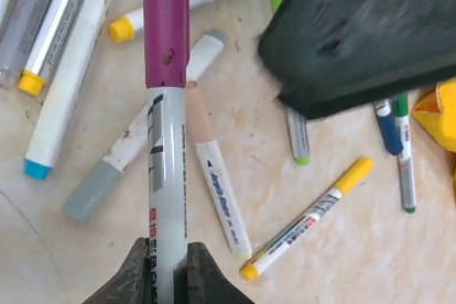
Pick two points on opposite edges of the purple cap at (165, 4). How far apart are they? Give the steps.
Physical span ≈ 1.1 cm
Edge pixels: (144, 5), (187, 4)
Span in the image = √((187 − 144)² + (5 − 4)²) = 43 px
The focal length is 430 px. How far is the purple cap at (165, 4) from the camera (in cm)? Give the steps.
Distance from the camera = focal length × physical span / span in the image = 430 × 1.1 / 43 = 11.0 cm
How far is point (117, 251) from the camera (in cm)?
22.8
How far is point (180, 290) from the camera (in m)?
0.11
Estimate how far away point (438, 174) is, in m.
0.43
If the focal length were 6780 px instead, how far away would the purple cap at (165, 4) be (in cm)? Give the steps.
Distance from the camera = focal length × physical span / span in the image = 6780 × 1.1 / 43 = 173.4 cm
